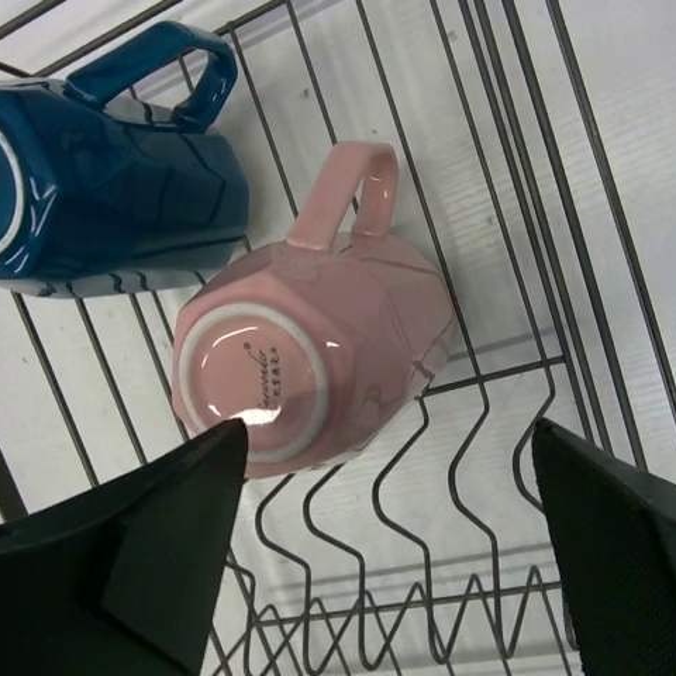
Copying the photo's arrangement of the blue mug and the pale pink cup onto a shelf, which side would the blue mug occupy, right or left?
left
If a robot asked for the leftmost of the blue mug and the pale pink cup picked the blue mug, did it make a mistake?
no
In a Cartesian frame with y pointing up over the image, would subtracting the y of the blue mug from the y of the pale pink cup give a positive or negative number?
negative
